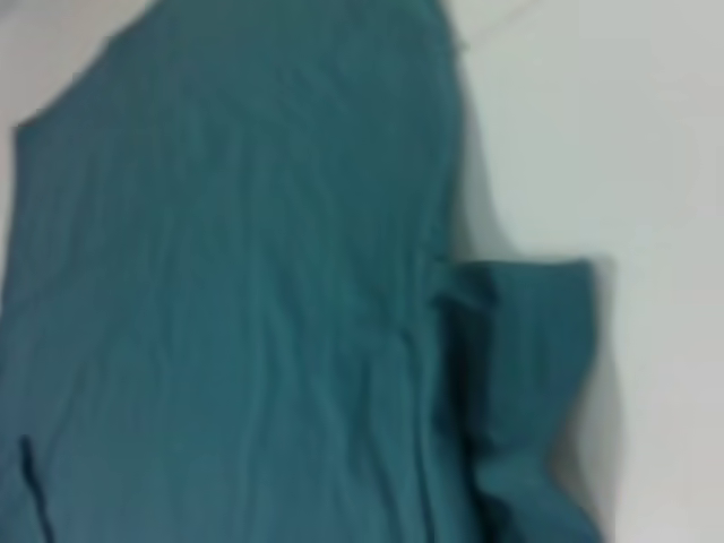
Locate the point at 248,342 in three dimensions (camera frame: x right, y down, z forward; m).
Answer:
(-0.072, 0.041, 0.411)

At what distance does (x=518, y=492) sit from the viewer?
0.274m

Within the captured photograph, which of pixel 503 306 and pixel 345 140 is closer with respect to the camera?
pixel 503 306

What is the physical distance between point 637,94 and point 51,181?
582mm

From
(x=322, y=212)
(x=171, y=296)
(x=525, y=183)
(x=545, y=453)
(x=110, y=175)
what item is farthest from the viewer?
(x=110, y=175)

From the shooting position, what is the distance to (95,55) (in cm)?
72.9

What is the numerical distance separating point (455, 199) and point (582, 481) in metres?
0.149

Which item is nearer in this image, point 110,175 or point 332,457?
point 332,457

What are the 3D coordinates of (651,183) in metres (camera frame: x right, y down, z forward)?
(0.117, -0.037, 0.286)

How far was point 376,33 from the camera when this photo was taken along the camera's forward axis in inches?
17.17

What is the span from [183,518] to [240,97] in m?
0.296

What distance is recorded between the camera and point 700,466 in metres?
0.242

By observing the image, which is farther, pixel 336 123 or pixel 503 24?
pixel 336 123

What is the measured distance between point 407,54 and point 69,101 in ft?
1.551

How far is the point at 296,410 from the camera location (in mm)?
366

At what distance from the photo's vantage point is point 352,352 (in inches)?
13.98

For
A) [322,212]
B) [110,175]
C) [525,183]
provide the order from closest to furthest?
1. [525,183]
2. [322,212]
3. [110,175]

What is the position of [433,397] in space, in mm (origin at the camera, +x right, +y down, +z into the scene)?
(29, 55, 302)

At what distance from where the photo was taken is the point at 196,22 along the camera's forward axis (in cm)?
60.4

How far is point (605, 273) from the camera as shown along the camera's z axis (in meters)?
0.286

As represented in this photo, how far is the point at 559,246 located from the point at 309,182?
7.01 inches

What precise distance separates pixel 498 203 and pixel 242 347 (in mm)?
179

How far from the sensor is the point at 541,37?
0.350 m
